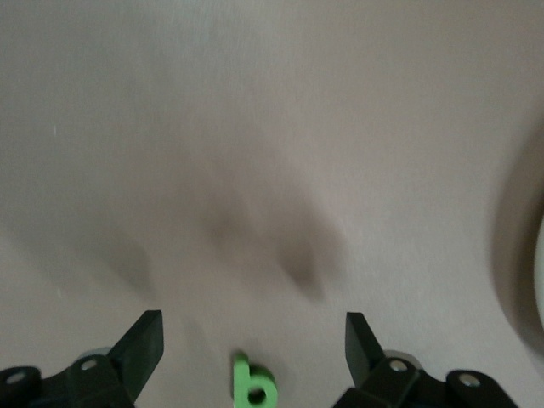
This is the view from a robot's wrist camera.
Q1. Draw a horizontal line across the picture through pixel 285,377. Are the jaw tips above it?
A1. yes

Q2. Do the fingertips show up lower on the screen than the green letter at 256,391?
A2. no

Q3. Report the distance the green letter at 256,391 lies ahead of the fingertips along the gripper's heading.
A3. 1.7 cm

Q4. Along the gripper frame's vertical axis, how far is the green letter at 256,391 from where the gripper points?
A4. down 4.3 cm

